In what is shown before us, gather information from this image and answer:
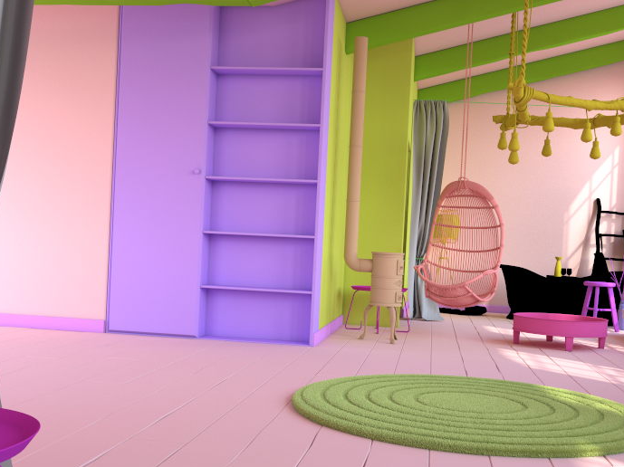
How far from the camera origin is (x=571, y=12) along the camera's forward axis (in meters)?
9.40

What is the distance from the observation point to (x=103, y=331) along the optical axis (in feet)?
23.0

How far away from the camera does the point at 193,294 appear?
22.6ft

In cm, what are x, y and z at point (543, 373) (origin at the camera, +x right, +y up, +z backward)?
(170, -103, -586)

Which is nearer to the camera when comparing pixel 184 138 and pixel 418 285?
pixel 184 138

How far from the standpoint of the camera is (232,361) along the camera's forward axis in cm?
568

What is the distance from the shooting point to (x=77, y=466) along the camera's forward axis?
114 inches

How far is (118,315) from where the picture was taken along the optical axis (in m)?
6.99

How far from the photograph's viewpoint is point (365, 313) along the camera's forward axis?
7.47m

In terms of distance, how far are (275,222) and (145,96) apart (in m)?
1.56

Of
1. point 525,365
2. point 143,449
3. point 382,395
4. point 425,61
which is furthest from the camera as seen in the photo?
point 425,61

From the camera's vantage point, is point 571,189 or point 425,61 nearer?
point 425,61

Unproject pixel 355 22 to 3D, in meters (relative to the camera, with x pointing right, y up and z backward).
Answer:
(0.43, 2.08, -8.00)

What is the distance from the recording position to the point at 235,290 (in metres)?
7.10

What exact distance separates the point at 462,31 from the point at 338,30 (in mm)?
2360

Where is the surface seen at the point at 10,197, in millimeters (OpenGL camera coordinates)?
(-2689, 318, -7182)

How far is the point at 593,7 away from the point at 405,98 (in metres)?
2.57

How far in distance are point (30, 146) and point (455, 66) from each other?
5.17 meters

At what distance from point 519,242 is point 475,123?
1873 millimetres

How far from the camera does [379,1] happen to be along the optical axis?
758cm

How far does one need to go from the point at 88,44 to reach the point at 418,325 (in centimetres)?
469

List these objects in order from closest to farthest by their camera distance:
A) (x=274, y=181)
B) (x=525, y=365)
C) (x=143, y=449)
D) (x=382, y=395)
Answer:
(x=143, y=449) → (x=382, y=395) → (x=525, y=365) → (x=274, y=181)

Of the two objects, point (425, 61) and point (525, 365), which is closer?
point (525, 365)
